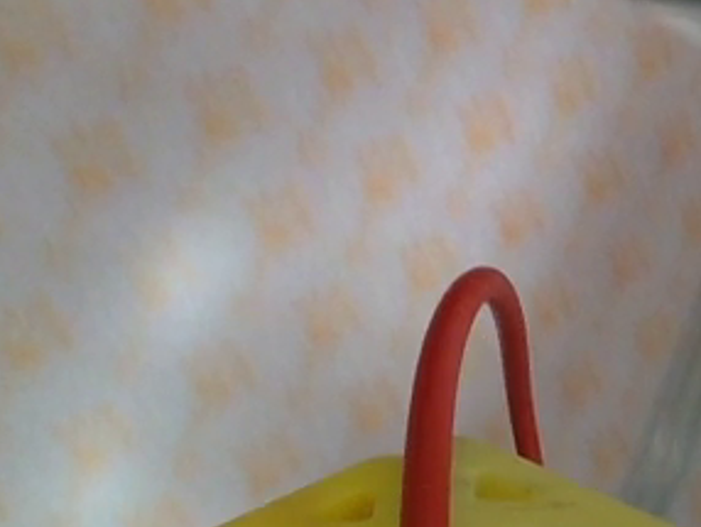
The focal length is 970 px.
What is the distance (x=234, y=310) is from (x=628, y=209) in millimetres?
386

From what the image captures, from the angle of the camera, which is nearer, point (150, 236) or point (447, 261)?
point (150, 236)

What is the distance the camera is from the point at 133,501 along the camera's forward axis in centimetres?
73.6

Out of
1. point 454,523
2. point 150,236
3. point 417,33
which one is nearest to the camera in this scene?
point 454,523

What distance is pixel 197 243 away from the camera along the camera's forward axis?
0.70 m

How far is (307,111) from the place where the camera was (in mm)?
704

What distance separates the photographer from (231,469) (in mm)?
766

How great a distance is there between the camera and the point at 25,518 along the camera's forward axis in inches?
27.62

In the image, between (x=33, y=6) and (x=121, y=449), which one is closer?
(x=33, y=6)

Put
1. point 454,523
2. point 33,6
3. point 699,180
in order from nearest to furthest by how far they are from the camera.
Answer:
1. point 454,523
2. point 33,6
3. point 699,180

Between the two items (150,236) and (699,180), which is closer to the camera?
(150,236)

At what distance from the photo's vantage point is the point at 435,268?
80.1 cm

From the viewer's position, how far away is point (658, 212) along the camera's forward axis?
901mm

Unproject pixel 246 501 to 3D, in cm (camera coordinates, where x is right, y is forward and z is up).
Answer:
(-7.8, 78.1, -18.1)

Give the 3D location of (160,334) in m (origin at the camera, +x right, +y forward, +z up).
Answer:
(-0.132, 0.706, -0.048)

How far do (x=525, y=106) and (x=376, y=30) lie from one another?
0.524 ft

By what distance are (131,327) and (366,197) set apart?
197mm

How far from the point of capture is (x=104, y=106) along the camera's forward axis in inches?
25.05

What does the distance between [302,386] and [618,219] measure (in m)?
0.33

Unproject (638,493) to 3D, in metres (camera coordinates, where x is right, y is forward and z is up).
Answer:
(0.289, 0.979, -0.229)

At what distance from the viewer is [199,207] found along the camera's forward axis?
690 mm

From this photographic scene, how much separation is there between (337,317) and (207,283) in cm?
11.4

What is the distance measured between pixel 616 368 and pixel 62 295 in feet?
1.74
